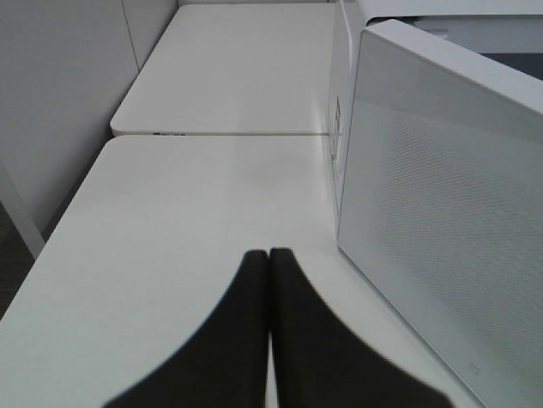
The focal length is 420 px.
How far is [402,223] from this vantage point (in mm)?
351

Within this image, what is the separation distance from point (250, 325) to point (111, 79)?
2.315 feet

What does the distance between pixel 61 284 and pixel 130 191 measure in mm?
149

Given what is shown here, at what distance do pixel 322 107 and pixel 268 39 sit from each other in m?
0.294

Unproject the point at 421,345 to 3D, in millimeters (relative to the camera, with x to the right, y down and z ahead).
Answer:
(130, 122, 376)

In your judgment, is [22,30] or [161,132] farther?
[161,132]

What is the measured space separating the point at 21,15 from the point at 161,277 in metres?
0.347

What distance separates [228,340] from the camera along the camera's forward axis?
76 mm

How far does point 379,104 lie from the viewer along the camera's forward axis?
31.8 centimetres

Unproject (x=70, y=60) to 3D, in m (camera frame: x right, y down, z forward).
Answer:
(-0.279, -0.199, 0.583)

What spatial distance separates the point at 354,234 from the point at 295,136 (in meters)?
0.251

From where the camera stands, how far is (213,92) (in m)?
0.728

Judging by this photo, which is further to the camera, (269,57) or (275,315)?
(269,57)

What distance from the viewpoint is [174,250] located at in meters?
0.469

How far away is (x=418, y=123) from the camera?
0.954ft

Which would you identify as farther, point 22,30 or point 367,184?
point 22,30

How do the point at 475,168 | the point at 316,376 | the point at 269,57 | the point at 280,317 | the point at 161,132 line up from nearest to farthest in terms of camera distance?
the point at 316,376
the point at 280,317
the point at 475,168
the point at 161,132
the point at 269,57

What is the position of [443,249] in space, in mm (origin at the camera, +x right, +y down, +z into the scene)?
(127, 33, 316)

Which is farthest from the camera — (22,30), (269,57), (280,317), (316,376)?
(269,57)

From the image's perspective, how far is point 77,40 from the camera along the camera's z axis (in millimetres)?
596

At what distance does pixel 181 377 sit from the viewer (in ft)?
0.213

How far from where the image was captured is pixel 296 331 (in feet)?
0.260

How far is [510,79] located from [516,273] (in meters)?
0.116
